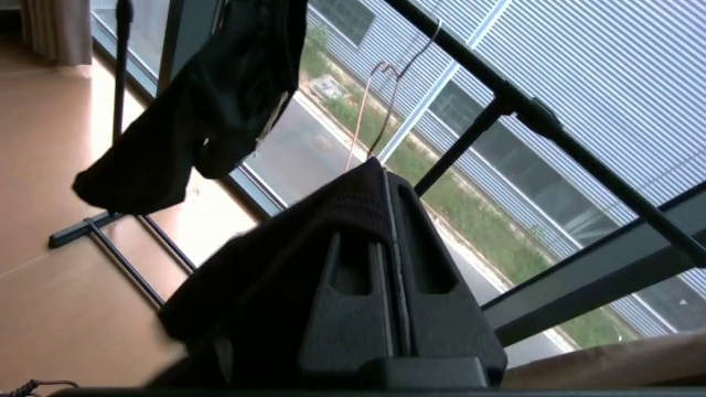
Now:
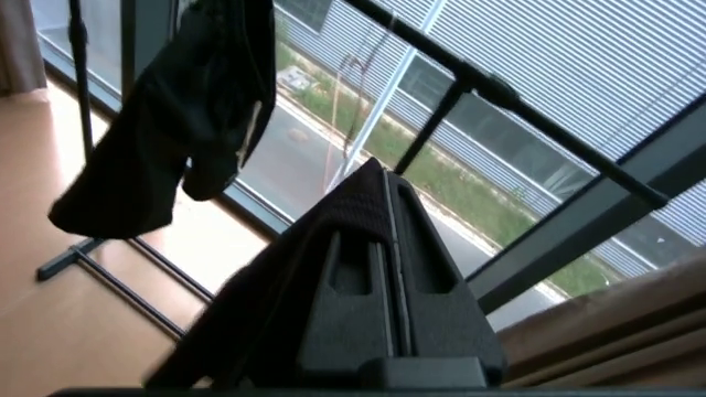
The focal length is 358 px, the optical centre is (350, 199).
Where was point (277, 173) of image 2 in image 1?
[296, 177]
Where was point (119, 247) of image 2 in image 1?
[132, 227]
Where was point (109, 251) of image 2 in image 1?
[122, 230]
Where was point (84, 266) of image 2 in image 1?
[95, 239]
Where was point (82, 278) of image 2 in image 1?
[90, 251]
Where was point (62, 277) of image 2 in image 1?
[72, 247]
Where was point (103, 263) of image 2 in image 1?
[113, 239]
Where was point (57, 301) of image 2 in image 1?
[64, 270]
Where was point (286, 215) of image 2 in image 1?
hidden
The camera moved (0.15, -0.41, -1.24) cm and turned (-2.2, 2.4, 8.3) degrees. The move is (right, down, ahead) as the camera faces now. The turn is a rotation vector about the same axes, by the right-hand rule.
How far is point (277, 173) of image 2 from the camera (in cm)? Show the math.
In image 1: (296, 177)
Lens distortion: small
With the camera's turn undone = (296, 177) rotated by (2.2, -2.4, -8.3) degrees = (277, 172)
Disparity in y = 172 − 173 = -1 px, too small to triangulate
Depth by eye ≈ 129.6 cm
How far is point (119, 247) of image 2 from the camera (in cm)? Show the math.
In image 1: (132, 227)
Lens distortion: small
With the camera's turn undone = (132, 227) rotated by (2.2, -2.4, -8.3) degrees = (117, 247)
Disparity in x = 117 − 119 = -2 px, too small to triangulate
Depth by eye ≈ 124.9 cm
